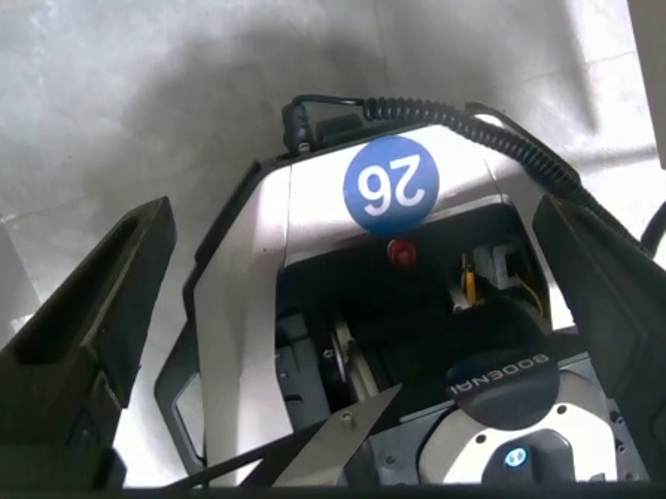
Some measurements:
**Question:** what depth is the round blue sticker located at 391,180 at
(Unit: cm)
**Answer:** Roughly 48.3 centimeters from the viewpoint.

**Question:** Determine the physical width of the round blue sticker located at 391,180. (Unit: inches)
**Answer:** Close to 3.8 inches.

